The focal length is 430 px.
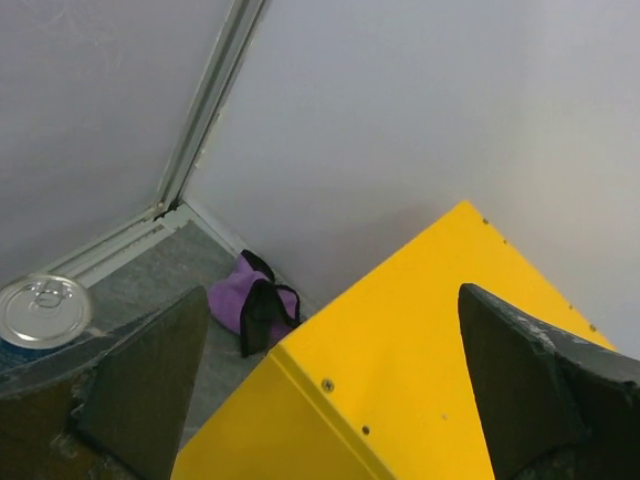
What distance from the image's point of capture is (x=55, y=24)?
35.9 cm

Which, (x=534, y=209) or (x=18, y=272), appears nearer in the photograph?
(x=534, y=209)

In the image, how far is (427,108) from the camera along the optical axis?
519mm

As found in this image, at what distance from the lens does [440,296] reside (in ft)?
1.162

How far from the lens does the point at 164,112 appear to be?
1.914ft

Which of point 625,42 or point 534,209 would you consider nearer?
point 625,42

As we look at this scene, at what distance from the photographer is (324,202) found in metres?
0.644

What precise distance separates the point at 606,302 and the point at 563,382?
1.779ft

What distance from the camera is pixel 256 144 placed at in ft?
2.156

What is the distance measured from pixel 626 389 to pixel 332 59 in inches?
21.59

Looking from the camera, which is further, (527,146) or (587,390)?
(527,146)

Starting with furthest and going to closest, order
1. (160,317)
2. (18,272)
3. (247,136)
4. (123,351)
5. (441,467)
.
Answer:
(247,136) → (18,272) → (441,467) → (160,317) → (123,351)

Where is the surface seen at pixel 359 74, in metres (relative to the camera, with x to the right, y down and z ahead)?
(0.050, -0.208, 0.540)

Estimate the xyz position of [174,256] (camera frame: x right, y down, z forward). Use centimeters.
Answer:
(-22.6, 2.5, 67.9)

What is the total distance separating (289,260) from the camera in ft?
2.374

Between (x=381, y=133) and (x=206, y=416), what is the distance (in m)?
0.424

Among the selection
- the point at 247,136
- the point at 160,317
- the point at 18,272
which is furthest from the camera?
the point at 247,136

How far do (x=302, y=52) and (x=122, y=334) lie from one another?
53.1cm

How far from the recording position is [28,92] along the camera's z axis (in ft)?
1.260

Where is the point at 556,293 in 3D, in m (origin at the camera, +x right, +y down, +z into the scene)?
(0.264, 0.060, 0.468)

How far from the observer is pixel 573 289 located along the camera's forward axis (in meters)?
0.530

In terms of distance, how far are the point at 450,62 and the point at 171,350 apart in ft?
1.562

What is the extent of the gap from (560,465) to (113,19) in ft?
1.545
